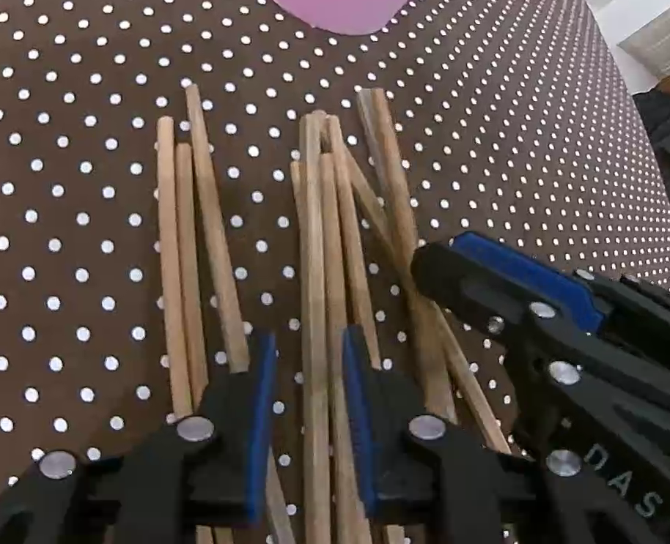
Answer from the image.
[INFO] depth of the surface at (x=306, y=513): 13.1 centimeters
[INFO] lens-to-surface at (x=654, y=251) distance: 30.6 centimeters
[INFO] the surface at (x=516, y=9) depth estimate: 28.7 centimeters
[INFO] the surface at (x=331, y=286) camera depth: 15.0 centimeters
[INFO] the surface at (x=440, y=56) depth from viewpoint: 21.9 centimeters
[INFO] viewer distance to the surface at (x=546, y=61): 28.5 centimeters
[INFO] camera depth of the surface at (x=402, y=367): 16.3 centimeters
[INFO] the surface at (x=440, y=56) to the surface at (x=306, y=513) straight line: 22.3 centimeters
